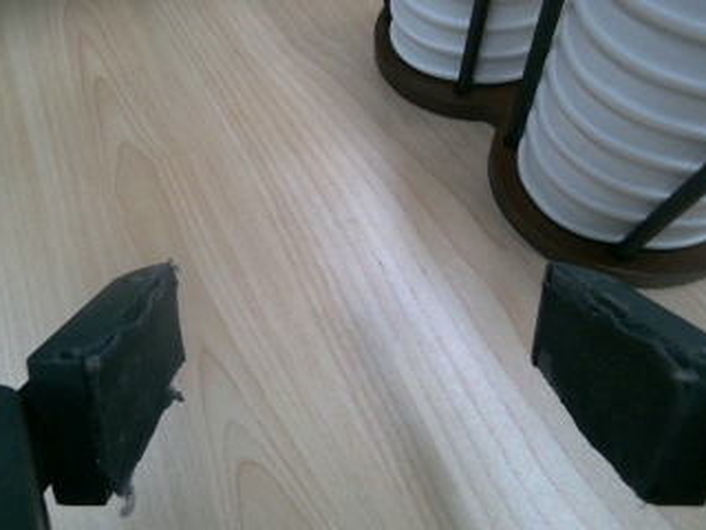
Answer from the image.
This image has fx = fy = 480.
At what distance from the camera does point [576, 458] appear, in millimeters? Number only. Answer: 164
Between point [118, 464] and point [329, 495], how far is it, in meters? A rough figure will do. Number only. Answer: 0.11
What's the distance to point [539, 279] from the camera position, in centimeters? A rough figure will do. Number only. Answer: 20
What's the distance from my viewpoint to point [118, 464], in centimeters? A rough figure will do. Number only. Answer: 7
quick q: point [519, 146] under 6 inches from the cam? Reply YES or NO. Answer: NO
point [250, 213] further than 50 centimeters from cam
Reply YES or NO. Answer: NO
